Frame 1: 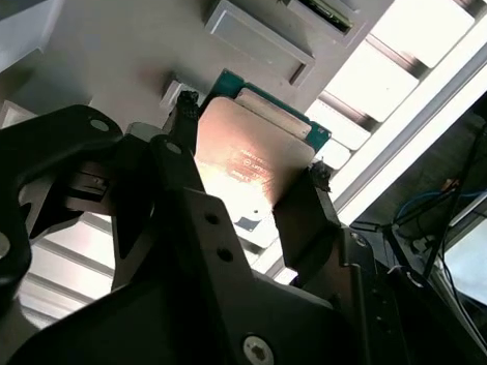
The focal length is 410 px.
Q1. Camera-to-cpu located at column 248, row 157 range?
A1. Its depth is about 14.5 centimeters.

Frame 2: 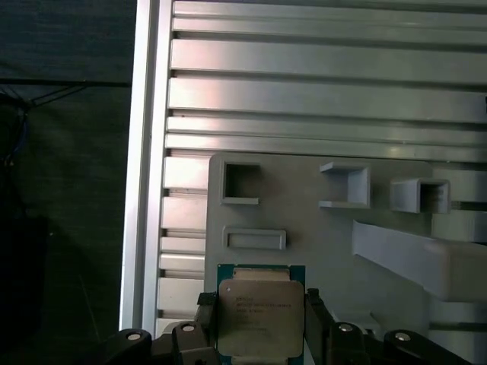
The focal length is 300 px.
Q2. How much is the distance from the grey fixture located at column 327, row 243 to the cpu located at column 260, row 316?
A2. Just about 15.8 centimeters.

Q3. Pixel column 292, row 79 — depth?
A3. About 30.3 centimeters.

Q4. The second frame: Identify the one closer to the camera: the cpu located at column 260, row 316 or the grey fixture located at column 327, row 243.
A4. Pretty sure it's the cpu.

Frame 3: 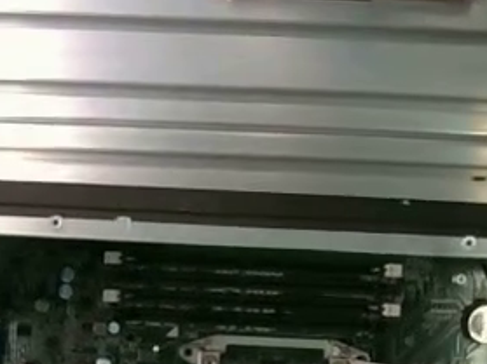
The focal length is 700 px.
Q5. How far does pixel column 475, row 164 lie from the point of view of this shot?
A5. Depth: 40.5 centimeters.

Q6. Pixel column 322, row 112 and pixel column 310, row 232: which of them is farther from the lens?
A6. Pixel column 322, row 112 is deeper.

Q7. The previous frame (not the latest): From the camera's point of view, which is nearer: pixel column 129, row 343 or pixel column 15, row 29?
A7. I'd say pixel column 129, row 343.

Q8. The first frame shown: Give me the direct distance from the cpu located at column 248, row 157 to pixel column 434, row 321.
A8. Roughly 7.6 centimeters in a straight line.

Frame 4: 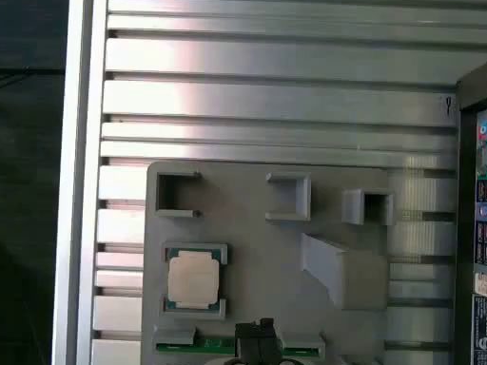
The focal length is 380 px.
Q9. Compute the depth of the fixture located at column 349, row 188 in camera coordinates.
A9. Estimated at 34.2 centimeters.

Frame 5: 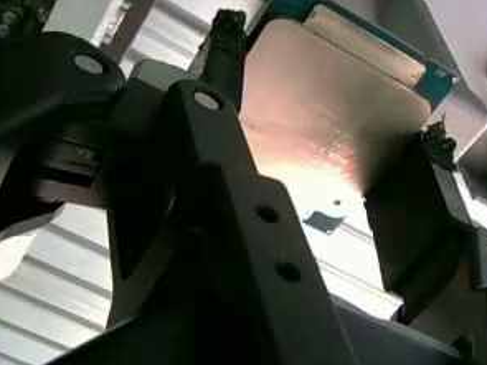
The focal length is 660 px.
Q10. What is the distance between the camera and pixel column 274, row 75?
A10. Pixel column 274, row 75 sits about 14.0 centimeters away.

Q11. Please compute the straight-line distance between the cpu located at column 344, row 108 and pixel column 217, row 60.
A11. approx 3.2 centimeters

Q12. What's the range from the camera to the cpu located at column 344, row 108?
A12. Depth: 14.4 centimeters.

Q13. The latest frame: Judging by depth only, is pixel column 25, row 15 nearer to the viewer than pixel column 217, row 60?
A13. no

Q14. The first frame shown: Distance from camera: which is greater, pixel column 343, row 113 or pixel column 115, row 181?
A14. Pixel column 343, row 113 is the farther one.

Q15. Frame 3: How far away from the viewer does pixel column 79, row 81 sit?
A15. The depth is 41.4 centimeters.

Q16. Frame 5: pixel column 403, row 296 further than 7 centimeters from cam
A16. yes

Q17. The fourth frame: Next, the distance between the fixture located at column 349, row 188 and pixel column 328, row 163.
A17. It's about 3.0 centimeters.

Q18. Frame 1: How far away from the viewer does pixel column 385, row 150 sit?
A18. I'd say 26.5 centimeters.

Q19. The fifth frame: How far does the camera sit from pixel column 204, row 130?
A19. Roughly 10.0 centimeters.

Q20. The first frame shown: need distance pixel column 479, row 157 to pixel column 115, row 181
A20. Roughly 137.6 centimeters in a straight line.

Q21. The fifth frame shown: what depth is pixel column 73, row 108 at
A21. Roughly 9.8 centimeters.

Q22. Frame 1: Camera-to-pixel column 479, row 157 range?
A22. Looks like 126.5 centimeters.

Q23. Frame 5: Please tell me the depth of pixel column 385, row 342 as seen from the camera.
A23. The depth is 8.5 centimeters.

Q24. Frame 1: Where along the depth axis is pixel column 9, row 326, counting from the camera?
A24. It's about 6.2 centimeters away.

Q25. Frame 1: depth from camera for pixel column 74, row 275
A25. The camera is 31.2 centimeters from pixel column 74, row 275.

